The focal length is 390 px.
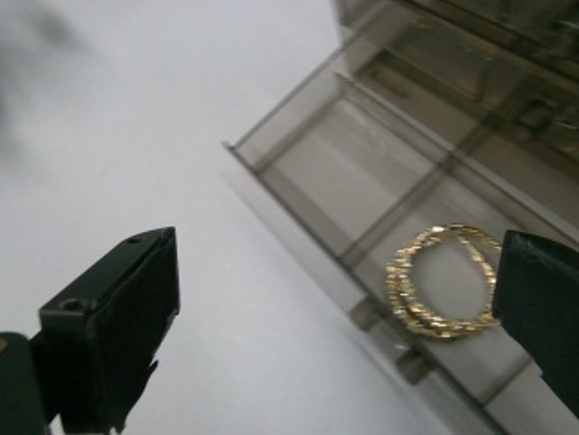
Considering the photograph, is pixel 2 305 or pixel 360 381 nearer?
pixel 360 381

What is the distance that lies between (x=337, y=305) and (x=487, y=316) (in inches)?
2.33

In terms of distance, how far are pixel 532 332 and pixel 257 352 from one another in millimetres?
118

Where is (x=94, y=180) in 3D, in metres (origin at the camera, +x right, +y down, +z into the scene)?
(-0.121, -0.023, 0.245)

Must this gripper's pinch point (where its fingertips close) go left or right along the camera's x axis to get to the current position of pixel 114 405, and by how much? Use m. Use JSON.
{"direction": "left", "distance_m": 0.040}

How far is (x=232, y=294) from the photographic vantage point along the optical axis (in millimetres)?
187

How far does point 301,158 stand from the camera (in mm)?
205

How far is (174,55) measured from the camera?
0.268 metres

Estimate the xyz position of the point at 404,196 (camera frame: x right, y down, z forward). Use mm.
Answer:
(53, -10, 180)

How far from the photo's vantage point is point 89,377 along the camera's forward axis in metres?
0.062

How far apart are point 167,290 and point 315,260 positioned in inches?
4.05

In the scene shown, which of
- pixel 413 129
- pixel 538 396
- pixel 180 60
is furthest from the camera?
pixel 180 60

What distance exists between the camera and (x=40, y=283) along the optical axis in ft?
0.742

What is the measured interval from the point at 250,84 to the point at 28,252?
16.9cm

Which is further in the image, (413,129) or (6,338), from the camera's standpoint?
(413,129)

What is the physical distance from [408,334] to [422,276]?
0.083 feet

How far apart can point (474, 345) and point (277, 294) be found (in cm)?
8.4

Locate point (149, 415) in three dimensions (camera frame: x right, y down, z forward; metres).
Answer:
(-0.063, 0.090, 0.177)

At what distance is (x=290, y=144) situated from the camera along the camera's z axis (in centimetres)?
21.0

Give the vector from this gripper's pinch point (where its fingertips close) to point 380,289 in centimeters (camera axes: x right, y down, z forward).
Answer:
(2.8, 2.2, 5.5)

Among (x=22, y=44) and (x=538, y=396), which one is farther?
(x=22, y=44)

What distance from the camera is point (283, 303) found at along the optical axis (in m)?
0.178

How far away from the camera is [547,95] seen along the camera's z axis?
4.58 inches

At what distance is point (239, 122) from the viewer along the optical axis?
22.7 cm

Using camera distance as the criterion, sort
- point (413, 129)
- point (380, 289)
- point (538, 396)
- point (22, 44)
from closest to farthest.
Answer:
point (538, 396), point (380, 289), point (413, 129), point (22, 44)

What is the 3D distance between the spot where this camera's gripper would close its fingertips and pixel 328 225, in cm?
7.4

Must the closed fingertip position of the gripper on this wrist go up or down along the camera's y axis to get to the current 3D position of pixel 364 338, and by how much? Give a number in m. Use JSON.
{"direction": "down", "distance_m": 0.041}
